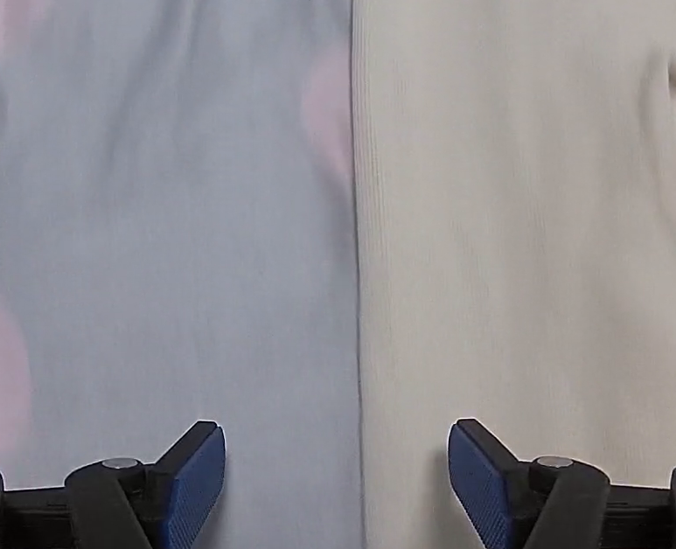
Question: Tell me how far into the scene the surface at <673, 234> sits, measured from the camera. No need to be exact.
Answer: About 0.21 meters

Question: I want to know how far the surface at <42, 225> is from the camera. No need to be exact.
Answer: About 0.19 meters

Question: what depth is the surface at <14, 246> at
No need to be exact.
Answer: About 0.19 meters

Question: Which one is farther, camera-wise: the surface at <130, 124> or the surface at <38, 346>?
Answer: The surface at <130, 124>

